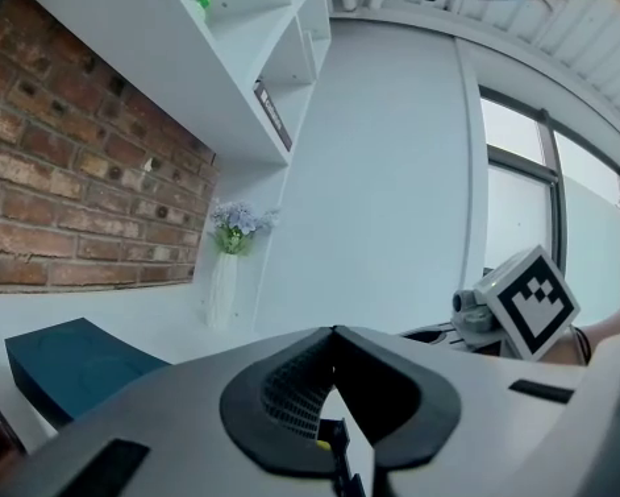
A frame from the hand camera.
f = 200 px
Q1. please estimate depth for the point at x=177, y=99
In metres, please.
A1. 0.314m

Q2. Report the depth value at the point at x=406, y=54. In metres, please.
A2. 0.836m

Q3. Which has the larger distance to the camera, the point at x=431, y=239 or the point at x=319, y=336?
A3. the point at x=431, y=239

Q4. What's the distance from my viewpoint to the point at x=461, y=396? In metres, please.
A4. 0.043m

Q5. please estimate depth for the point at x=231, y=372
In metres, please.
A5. 0.069m

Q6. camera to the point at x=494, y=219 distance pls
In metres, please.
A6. 0.934m

